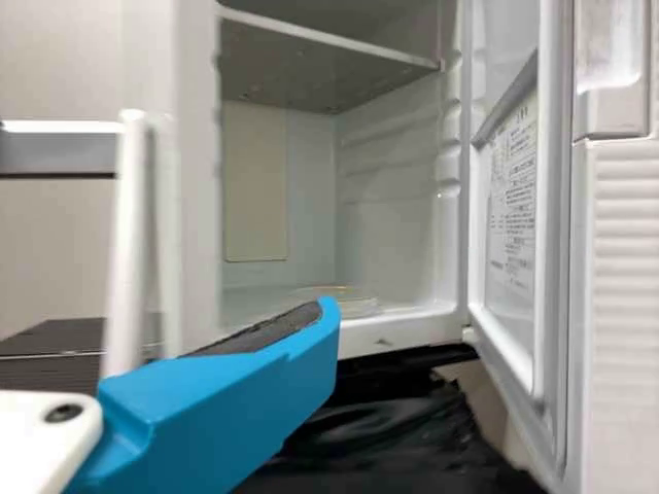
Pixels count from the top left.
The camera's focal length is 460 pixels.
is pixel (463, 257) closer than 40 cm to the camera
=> no
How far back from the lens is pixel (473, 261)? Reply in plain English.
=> Seen from the camera, pixel (473, 261) lies at a depth of 46.8 cm.
